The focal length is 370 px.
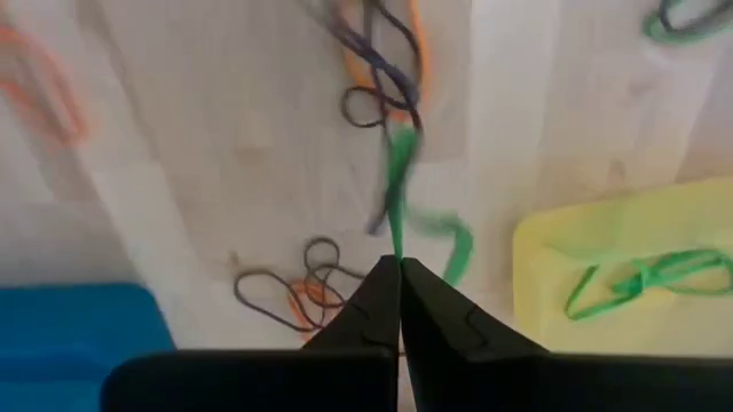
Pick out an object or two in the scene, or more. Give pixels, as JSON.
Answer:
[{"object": "green band", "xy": [399, 172]}]

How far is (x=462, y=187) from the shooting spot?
240mm

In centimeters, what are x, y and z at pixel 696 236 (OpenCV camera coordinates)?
(23.2, 2.0, 26.2)

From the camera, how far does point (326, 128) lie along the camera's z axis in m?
0.219

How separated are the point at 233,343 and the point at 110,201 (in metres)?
0.143

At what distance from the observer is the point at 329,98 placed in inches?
8.28

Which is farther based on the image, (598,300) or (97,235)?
(598,300)

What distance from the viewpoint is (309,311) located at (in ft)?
0.938

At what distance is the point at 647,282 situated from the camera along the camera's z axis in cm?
28.0

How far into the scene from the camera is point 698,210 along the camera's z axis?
253 millimetres

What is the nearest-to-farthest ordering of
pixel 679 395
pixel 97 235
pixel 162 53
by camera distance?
1. pixel 679 395
2. pixel 162 53
3. pixel 97 235

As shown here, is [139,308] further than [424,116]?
Yes

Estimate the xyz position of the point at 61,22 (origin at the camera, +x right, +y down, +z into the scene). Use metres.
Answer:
(-0.156, -0.094, 0.187)

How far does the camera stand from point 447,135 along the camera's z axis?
0.223 m

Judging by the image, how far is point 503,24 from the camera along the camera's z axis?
19.4 cm

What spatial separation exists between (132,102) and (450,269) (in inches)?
8.99

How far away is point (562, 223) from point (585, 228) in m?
0.018

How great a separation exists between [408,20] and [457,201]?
11.4 centimetres
